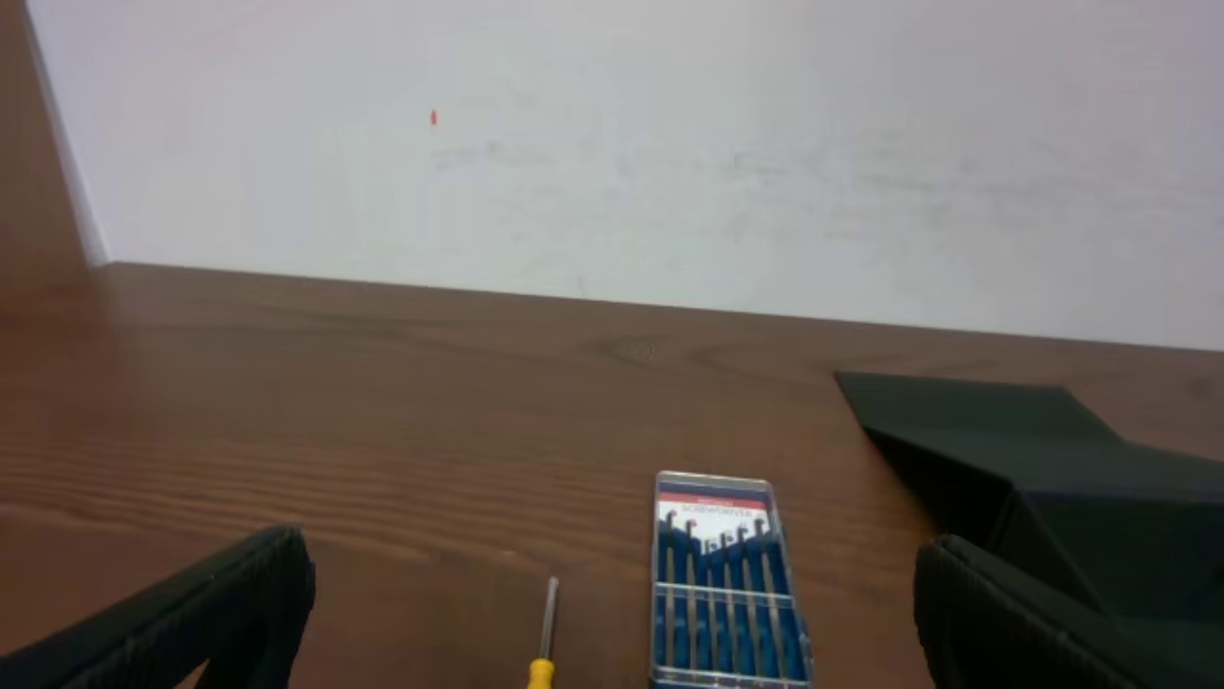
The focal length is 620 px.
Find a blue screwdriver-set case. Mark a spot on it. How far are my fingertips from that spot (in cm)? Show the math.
Where the fingertips would meet: at (610, 565), depth ≈ 9.5 cm
Blue screwdriver-set case: at (729, 630), depth ≈ 28.1 cm
Forward = object depth - fingertip depth = 28.1 - 9.5 = 18.6 cm
Right of the fingertips ≈ 5.2 cm
Down from the fingertips ≈ 9.6 cm
Straight-line distance = sqrt(forward^2 + right^2 + down^2) = sqrt(18.6^2 + 5.2^2 + 9.6^2) = 21.6 cm
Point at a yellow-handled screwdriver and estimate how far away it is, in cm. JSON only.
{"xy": [546, 640], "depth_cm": 28.6}
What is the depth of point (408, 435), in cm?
42.0
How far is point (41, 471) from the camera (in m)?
0.368
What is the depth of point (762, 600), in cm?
29.8
